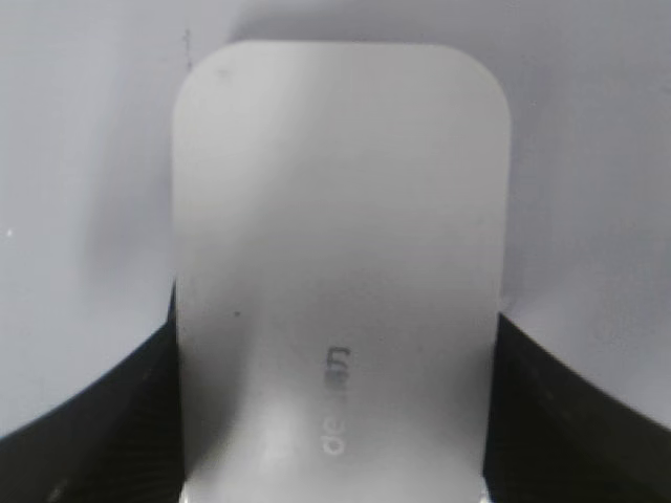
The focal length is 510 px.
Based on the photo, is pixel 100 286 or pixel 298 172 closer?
pixel 298 172

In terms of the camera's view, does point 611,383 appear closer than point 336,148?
No

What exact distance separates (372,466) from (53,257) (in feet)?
0.30

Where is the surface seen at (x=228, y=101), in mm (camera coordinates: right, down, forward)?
(-20, -24, 95)

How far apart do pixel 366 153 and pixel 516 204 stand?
0.140 ft

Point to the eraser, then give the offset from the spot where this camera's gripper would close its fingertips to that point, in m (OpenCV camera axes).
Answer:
[336, 262], offset (0.001, -0.020, -0.023)

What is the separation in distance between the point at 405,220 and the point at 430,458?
0.158 ft

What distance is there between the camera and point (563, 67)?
110 millimetres

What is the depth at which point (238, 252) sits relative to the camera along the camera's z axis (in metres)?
0.10

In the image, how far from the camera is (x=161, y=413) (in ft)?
0.29

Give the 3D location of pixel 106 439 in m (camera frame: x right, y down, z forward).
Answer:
(-0.031, 0.027, 0.068)

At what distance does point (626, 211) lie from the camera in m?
0.12

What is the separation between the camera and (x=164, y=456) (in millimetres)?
89

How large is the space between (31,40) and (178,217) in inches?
2.32

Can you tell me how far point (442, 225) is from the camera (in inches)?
3.83

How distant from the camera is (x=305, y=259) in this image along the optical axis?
98 millimetres

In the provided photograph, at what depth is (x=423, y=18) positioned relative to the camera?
0.11m

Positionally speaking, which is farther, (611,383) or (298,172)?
(611,383)
